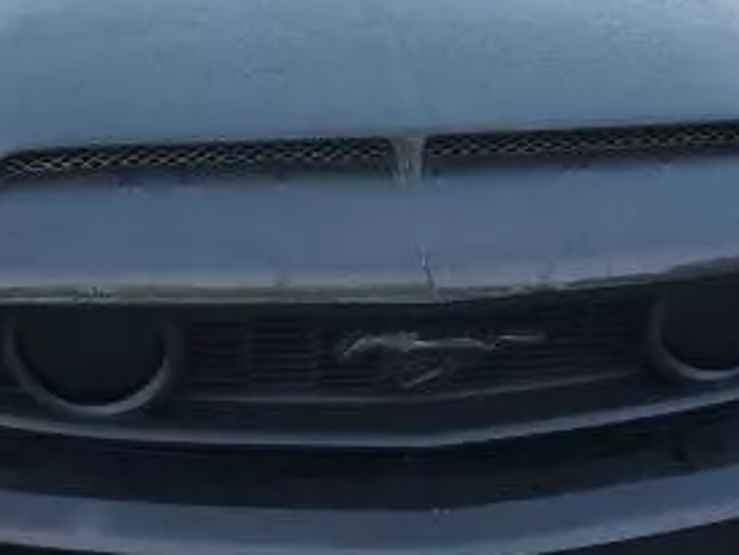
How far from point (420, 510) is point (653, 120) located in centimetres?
55

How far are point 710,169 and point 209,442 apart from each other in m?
0.68

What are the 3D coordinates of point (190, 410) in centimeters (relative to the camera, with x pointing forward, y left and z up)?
(163, 21, -15)

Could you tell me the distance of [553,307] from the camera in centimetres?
161

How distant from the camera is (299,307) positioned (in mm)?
1559

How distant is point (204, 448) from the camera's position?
5.30 ft

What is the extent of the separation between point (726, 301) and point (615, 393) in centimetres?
18

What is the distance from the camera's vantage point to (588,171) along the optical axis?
1669mm

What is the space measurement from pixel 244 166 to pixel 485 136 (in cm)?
29

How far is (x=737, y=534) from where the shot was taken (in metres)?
1.65

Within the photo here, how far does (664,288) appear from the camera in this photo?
1617 millimetres

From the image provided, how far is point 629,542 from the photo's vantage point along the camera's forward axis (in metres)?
1.60

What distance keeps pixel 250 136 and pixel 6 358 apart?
38cm

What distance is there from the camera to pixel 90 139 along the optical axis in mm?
1656

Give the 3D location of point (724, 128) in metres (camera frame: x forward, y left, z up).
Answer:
(1.74, -0.44, 0.19)

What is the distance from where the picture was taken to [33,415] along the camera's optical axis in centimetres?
162

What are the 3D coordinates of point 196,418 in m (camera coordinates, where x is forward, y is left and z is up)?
(1.63, 0.20, -0.16)

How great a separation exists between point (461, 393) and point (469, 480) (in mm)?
101
